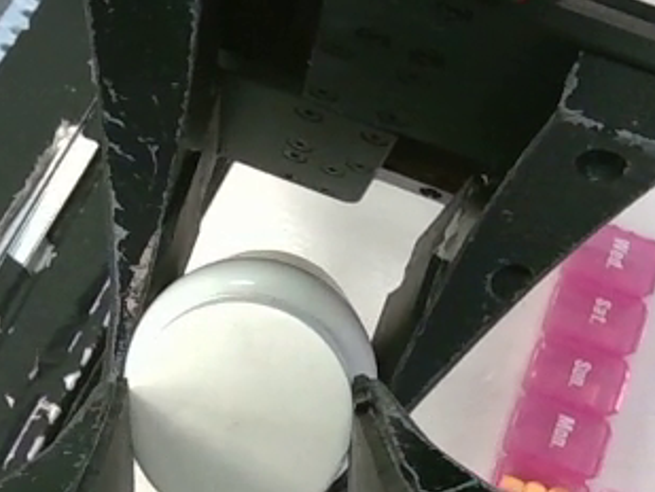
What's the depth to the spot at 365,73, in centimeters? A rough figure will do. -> 15 cm
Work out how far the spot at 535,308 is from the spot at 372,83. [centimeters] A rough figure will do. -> 26 cm
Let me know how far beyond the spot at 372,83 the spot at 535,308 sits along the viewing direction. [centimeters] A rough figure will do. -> 23 cm
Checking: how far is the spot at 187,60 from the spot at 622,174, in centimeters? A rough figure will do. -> 7 cm
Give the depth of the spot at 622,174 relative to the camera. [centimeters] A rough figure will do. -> 13 cm
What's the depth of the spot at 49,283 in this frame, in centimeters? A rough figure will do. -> 37 cm
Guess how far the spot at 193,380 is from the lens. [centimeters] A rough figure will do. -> 13 cm
